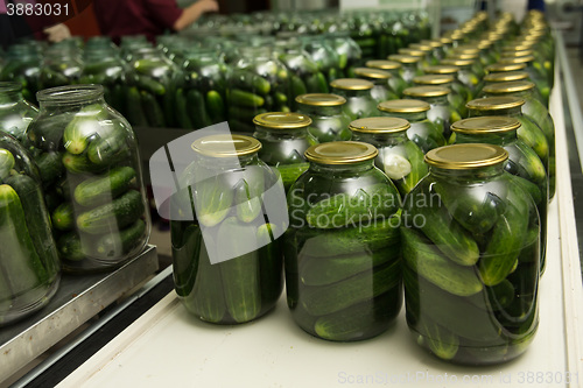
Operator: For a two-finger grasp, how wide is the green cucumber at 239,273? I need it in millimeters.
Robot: 45 millimeters, roughly.
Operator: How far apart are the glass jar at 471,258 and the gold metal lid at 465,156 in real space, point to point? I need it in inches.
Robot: approx 4.4 inches
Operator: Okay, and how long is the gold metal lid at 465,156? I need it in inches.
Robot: I make the gold metal lid at 465,156 about 3.5 inches.
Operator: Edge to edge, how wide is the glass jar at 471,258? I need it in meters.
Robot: Somewhere near 0.144 meters.
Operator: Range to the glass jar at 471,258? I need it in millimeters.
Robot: It's roughly 897 millimeters from the lens.
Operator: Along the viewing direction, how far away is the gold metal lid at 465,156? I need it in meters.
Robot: Estimated at 0.927 meters.
